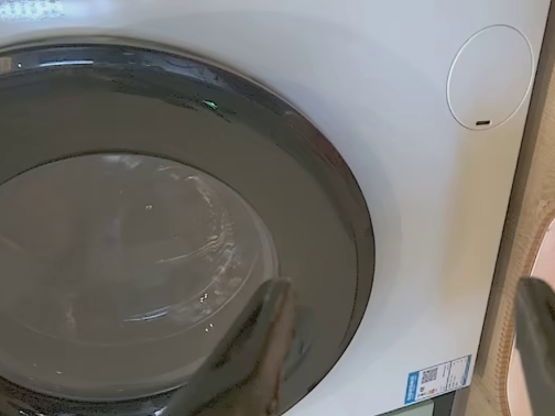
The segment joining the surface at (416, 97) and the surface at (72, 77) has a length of 0.311 meters.
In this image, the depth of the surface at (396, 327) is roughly 0.704 meters.
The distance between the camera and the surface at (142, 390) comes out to 0.657 meters.
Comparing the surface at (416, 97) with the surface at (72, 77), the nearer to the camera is the surface at (72, 77).
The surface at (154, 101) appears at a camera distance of 0.467 meters.
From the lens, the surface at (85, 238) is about 0.570 meters away.
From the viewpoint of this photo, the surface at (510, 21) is 0.533 meters away.
